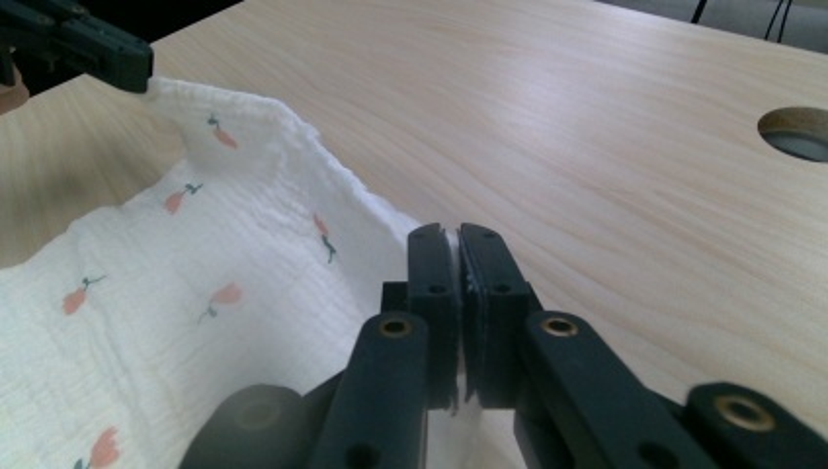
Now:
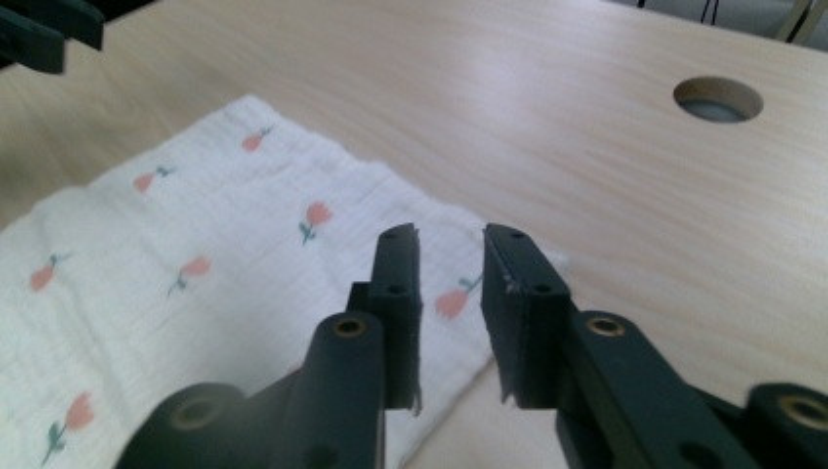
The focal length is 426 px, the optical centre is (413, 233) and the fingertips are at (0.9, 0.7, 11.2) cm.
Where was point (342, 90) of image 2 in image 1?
[386, 112]
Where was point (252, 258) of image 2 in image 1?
[282, 285]
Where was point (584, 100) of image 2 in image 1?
[653, 131]
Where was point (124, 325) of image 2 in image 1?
[154, 354]
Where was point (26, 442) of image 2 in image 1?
out of view
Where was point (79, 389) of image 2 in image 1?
[105, 424]
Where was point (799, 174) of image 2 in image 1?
out of view
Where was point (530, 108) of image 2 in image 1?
[590, 138]
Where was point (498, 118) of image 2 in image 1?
[555, 148]
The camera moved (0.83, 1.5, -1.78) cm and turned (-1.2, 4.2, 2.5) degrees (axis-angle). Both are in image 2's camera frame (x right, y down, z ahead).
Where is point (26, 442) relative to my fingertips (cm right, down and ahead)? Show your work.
Match in image 1: out of view, so can't triangulate
Depth ≈ 18.5 cm
Right of the camera = (x − centre x) × depth / focal length = (26 − 413) × 18.5 / 426 = -16.8 cm
Down from the camera = (y − centre y) × depth / focal length = (442 − 233) × 18.5 / 426 = 9.1 cm
From the fingertips = (right, down, depth) − fingertips = (-16.8, 9.1, 18.5) − (0.9, 0.7, 11.2) = (-17.7, 8.4, 7.3) cm
If I closed now, would that point be between the fingertips? no
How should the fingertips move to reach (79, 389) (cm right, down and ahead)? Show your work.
Match in image 1: (105, 424)
Lens distortion: small
With the camera's turn undone = (105, 424) rotated by (1.2, -4.2, -2.5) degrees = (67, 439)
Disparity in y = 439 − 389 = 50 px
Pixels from centre = 439 − 233 = 206 px
Depth = (focal length × move down − pixels from centre × move ahead) / disparity = (426 × 1.5 − 206 × (-1.78)) / 50 = (639 − (-366.68)) / 50 = 1005.68 / 50 = 20.1 cm
Right of the camera ≈ -15.9 cm
Down from the camera ≈ 7.5 cm
From the fingertips = (right, down, depth) − fingertips = (-15.9, 7.5, 20.1) − (0.9, 0.7, 11.2) = (-16.8, 6.8, 8.9) cm
If I closed now, would that point be between the fingertips? no
